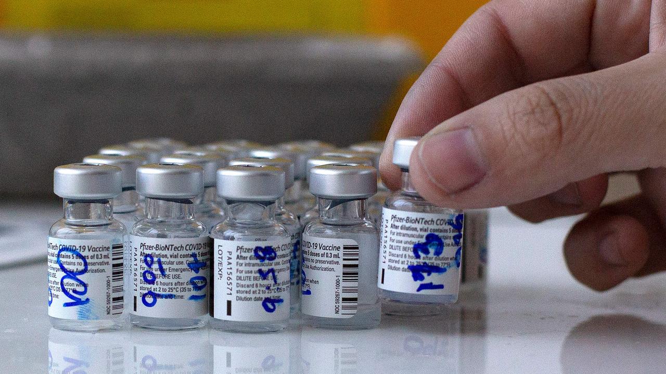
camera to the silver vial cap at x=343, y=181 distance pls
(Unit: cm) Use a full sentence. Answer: Relative to the camera, the silver vial cap at x=343, y=181 sits at a depth of 24.0 cm.
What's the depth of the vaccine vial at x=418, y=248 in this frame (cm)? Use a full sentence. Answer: The distance from the camera to the vaccine vial at x=418, y=248 is 24.0 cm.
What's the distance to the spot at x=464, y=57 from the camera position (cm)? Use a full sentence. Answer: Along the camera's viewing axis, the spot at x=464, y=57 is 29.7 cm out.
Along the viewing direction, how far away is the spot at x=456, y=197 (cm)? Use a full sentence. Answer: The distance from the camera to the spot at x=456, y=197 is 22.9 cm.
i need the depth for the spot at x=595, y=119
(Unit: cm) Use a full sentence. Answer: The spot at x=595, y=119 is at a depth of 21.9 cm.
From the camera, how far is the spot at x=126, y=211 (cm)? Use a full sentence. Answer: Looking through the camera, the spot at x=126, y=211 is about 26.7 cm away.
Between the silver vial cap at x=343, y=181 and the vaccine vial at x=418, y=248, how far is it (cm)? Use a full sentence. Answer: From the vaccine vial at x=418, y=248 to the silver vial cap at x=343, y=181 it is 2.0 cm.
